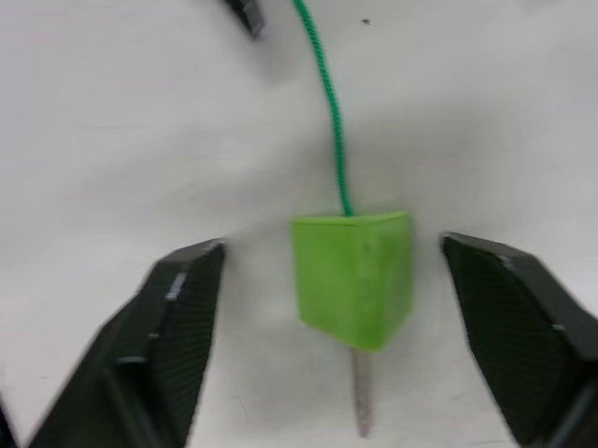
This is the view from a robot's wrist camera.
2 in — is the wedge near (353, 276) closer than that to the camera? (yes/no)
No.
2 in — is the surface at (369, 46) closer than that to the camera? (yes/no)
No.
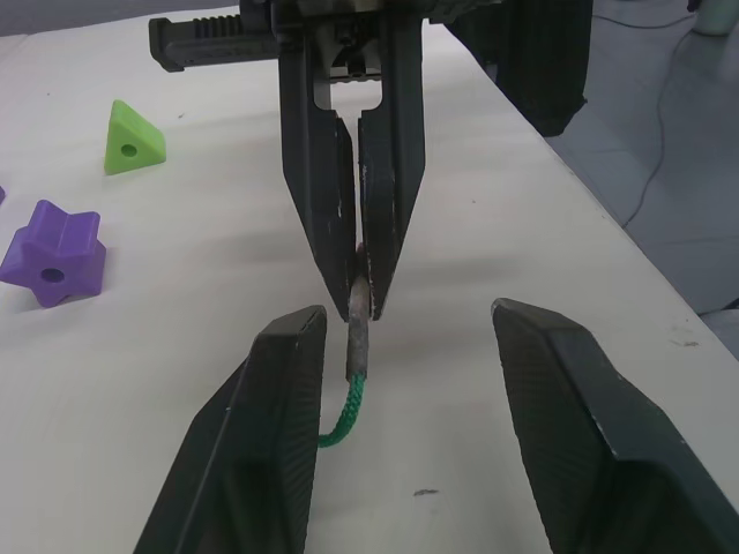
5.1 in — is the light green wedge near (131, 137) closer than that to the camera? (yes/no)
No.
3.4 in — is the surface at (375, 449) closer than that to the camera? (yes/no)
No.
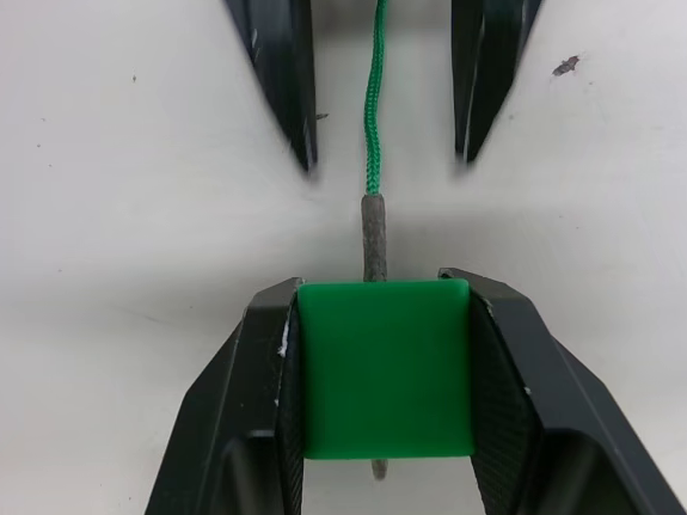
9 in — is the surface at (225, 274) closer than that to the camera? (yes/no)
Yes.
2 in — is the dark green cube near (385, 366) closer than that to the camera? (yes/no)
No.
